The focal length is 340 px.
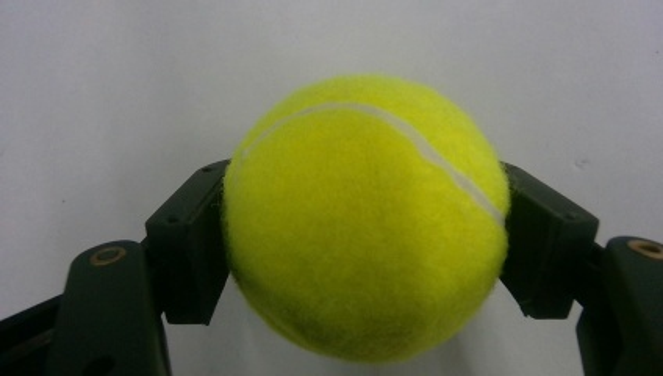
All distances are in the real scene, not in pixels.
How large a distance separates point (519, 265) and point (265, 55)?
0.105 metres

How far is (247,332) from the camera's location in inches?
4.49

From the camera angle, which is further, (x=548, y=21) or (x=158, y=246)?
(x=548, y=21)

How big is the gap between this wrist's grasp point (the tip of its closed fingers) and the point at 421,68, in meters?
0.056

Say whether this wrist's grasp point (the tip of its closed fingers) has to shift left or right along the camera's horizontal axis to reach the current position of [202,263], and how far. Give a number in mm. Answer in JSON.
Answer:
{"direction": "left", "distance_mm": 36}

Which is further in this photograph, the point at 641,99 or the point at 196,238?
the point at 641,99

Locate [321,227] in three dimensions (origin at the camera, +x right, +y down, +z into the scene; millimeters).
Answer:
(-2, 8, 64)

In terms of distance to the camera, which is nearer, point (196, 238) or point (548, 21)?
point (196, 238)

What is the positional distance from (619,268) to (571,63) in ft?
0.304

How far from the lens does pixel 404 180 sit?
0.064 meters

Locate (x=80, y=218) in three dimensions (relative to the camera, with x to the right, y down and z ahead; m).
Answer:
(-0.089, 0.011, 0.119)

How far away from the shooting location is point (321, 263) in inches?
2.53

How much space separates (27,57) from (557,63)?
0.195m

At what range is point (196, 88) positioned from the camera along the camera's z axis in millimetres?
123

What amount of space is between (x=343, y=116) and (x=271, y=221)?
0.025 metres

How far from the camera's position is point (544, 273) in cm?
7.3

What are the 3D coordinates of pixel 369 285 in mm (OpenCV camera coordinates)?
(7, 18, 64)

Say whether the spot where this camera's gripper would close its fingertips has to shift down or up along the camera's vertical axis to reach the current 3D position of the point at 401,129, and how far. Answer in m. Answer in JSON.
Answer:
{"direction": "up", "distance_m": 0.018}

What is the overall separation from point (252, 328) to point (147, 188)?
61 mm

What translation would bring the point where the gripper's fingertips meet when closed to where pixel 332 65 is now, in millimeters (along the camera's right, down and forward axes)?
(-8, -51, 11)

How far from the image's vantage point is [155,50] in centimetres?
12.5

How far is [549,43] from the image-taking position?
123 millimetres

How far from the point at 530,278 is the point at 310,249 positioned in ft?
0.171

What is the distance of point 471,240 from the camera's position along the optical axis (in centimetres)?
6.8

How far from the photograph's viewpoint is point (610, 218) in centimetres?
11.6
